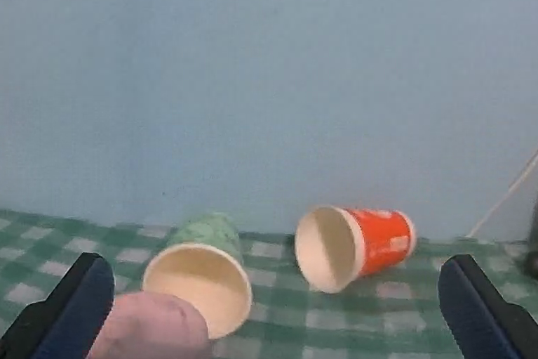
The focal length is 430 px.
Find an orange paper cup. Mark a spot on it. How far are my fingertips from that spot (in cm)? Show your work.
Where the fingertips would meet: pixel (282, 261), depth ≈ 12.9 cm
Orange paper cup: pixel (339, 243), depth ≈ 41.8 cm
Forward = object depth − fingertip depth = 41.8 − 12.9 = 28.9 cm
Right of the fingertips ≈ 5.9 cm
Down from the fingertips ≈ 6.3 cm
Total distance = √(forward² + right² + down²) = √(28.9² + 5.9² + 6.3²) = 30.2 cm
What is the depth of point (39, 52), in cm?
46.2
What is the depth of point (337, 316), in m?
0.36
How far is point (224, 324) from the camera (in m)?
0.33
